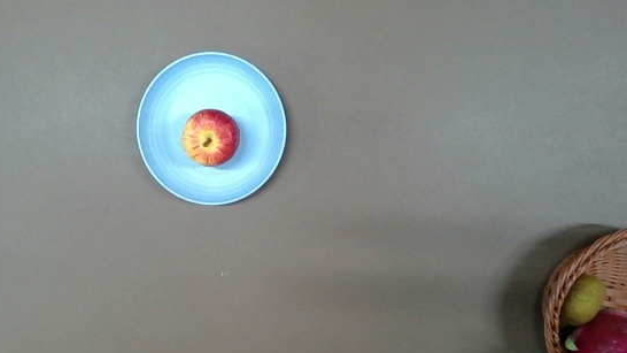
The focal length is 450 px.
Width of the small red-and-yellow apple please. Tell me briefly.
Answer: Something like 70 millimeters.
Now find how far the small red-and-yellow apple near column 211, row 131 is from the blue plate near column 222, row 82. Tell me briefly.
Answer: Roughly 90 millimeters.
Tell me if the blue plate is wider than 420 millimeters. (yes/no)
Answer: No
